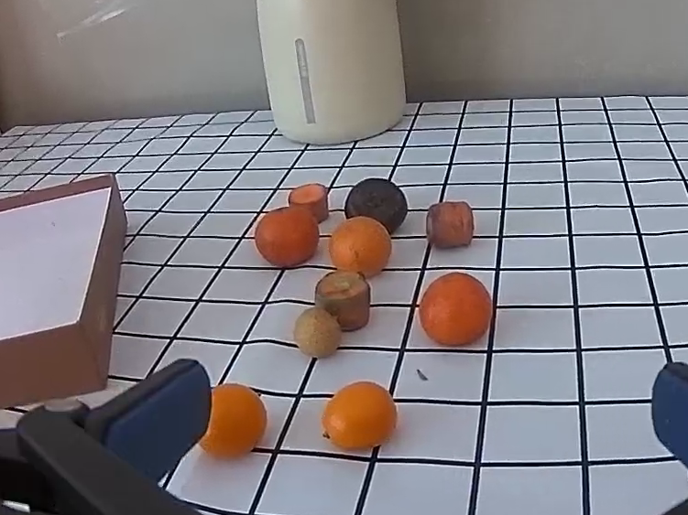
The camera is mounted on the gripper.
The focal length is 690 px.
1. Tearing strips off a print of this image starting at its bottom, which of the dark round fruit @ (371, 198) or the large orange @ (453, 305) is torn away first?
The large orange.
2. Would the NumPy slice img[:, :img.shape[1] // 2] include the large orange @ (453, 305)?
No.
